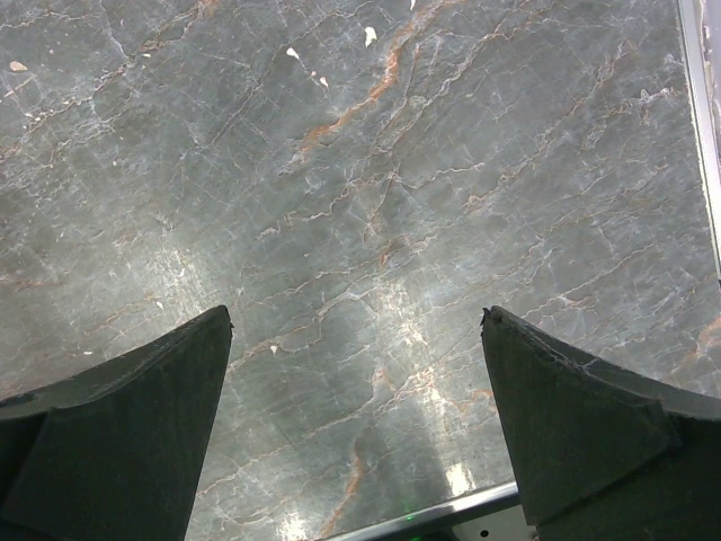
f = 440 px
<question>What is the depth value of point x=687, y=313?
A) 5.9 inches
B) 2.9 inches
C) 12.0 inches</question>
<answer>C)</answer>
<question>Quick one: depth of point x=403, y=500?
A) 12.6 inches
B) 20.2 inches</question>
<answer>A)</answer>
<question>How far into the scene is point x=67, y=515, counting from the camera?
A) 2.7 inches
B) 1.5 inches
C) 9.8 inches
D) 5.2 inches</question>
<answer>A)</answer>
